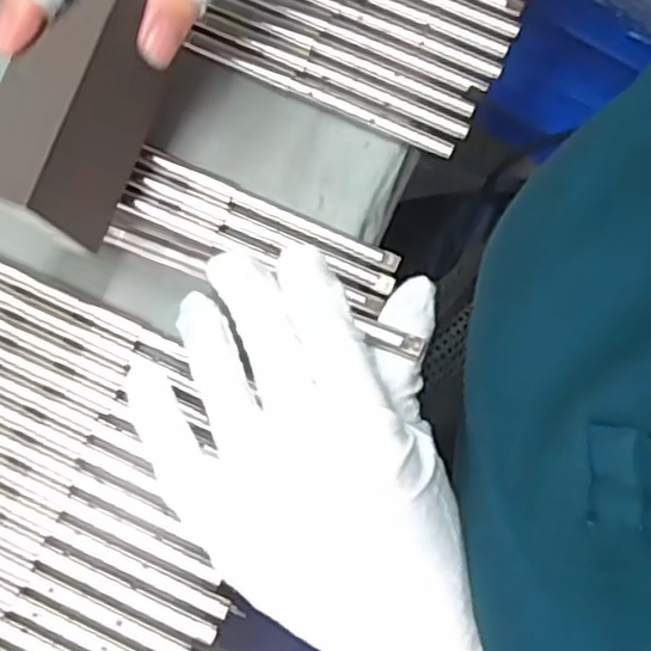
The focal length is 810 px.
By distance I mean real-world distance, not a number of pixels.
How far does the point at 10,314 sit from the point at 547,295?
0.676 ft

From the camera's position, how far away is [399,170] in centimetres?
33.9

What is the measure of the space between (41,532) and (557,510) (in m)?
0.190

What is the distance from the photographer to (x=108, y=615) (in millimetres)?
305

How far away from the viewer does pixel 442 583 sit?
0.265m

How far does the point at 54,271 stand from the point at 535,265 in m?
0.192

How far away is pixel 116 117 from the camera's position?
321 millimetres

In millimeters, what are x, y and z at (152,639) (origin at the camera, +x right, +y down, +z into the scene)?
(-65, 116, 305)

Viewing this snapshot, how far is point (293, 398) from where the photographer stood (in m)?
0.271

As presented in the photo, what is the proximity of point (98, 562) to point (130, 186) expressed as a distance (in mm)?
147

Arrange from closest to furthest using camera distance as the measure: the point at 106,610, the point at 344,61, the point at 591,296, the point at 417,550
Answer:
1. the point at 591,296
2. the point at 417,550
3. the point at 106,610
4. the point at 344,61

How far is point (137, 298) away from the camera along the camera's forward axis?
327 mm

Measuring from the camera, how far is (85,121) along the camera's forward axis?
314 mm

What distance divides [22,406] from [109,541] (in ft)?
0.203

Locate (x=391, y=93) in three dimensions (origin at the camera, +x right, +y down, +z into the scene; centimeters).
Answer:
(2.7, -9.7, 33.5)

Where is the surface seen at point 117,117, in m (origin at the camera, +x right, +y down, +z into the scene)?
(-0.085, -0.085, 0.321)

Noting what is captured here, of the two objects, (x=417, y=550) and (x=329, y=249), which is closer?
(x=417, y=550)

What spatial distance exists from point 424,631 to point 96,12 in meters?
0.225

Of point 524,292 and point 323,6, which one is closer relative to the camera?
point 524,292

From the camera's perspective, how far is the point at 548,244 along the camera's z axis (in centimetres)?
23.4

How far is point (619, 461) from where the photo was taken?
0.213 m

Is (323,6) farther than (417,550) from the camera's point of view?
Yes

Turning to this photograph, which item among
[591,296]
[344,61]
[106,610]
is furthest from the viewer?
[344,61]
